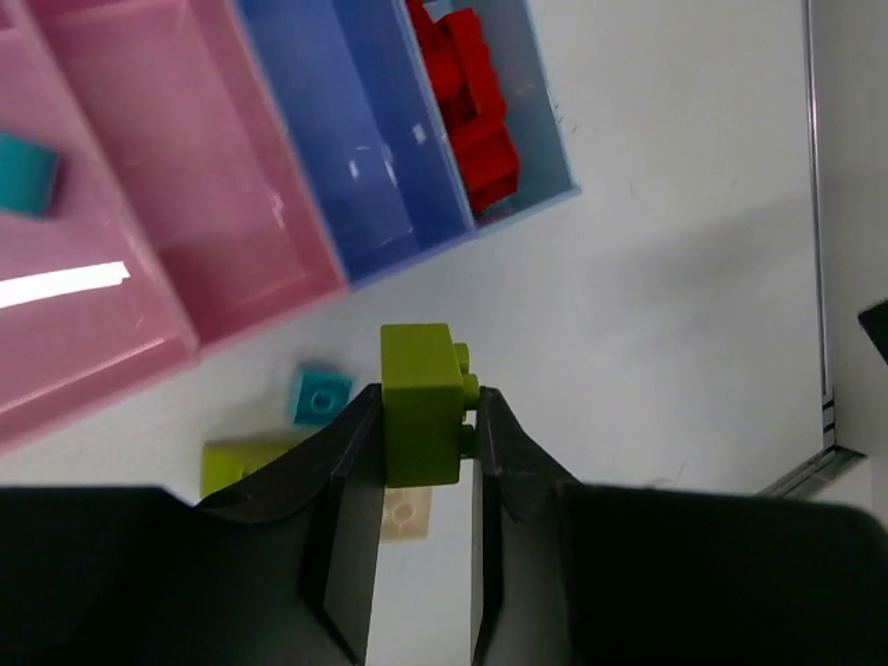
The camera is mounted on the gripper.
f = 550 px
How wide is the yellow-green lego located at (x=421, y=403), so I know how far to open the claw?

2.3 cm, roughly.

Between the cyan and the yellow-green lego located at (x=421, y=403), which is nearer the lens?

The yellow-green lego is closest.

Find the real distance, not the image one, between the beige lego located at (x=405, y=514) and the yellow-green lego located at (x=421, y=403).

~17.9 cm

From the image, estimate how long the yellow-green lego located at (x=421, y=403) really is.

About 4.3 cm, I think.

